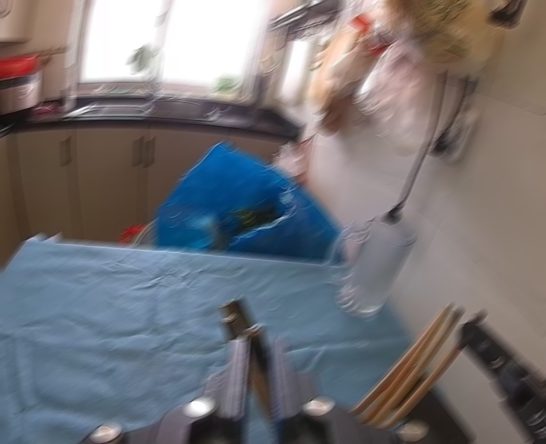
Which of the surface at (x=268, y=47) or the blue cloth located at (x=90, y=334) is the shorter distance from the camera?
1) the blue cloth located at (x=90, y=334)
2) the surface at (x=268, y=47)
1) the blue cloth located at (x=90, y=334)
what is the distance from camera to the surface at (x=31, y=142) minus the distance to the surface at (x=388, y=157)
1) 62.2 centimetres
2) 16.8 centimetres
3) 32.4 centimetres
3) 32.4 centimetres
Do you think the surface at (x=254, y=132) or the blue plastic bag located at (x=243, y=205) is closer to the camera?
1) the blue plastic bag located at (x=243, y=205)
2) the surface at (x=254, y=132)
1) the blue plastic bag located at (x=243, y=205)
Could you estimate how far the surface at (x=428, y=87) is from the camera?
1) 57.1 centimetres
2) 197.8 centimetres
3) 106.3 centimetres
1) 57.1 centimetres
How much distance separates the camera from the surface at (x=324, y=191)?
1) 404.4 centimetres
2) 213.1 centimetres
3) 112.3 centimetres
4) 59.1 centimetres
3) 112.3 centimetres
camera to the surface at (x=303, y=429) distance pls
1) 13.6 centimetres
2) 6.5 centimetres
2) 6.5 centimetres
